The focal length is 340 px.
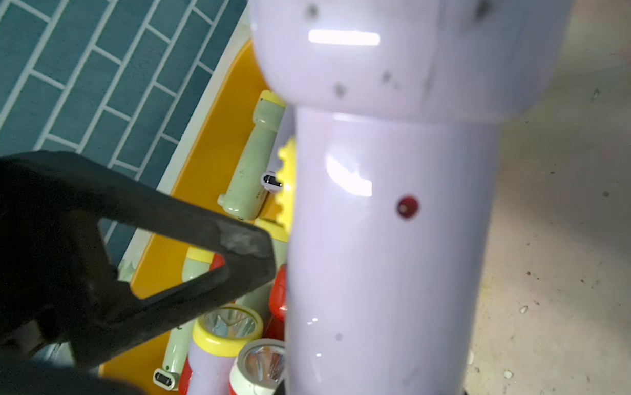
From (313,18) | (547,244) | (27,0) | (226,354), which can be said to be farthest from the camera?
(27,0)

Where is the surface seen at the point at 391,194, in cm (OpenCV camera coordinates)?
(1.2, 0.0, 5.2)

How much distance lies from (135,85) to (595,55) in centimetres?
56.3

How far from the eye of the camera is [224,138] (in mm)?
352

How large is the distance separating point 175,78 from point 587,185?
0.567 m

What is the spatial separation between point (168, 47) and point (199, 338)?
18.08 inches

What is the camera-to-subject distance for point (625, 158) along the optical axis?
0.181 m

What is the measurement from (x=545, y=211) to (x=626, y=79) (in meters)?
0.092

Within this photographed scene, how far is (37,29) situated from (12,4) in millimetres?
28

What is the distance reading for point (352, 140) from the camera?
0.167 ft

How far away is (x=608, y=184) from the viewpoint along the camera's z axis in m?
0.182

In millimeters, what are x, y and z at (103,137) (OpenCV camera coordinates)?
(-298, -80, 540)

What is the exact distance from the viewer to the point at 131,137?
56.4 centimetres

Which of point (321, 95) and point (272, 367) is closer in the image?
point (321, 95)

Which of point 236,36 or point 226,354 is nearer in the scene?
point 226,354

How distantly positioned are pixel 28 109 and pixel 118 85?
0.102 metres

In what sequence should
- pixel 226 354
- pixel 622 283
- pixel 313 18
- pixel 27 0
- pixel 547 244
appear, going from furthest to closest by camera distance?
1. pixel 27 0
2. pixel 226 354
3. pixel 547 244
4. pixel 622 283
5. pixel 313 18

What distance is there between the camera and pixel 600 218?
0.181 m

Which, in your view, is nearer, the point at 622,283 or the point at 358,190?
the point at 358,190

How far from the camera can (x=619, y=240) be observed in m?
0.172

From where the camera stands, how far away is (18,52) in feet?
1.514

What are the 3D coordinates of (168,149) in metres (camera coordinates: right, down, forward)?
(-0.234, -0.073, 0.601)

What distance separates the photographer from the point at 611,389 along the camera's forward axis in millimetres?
158
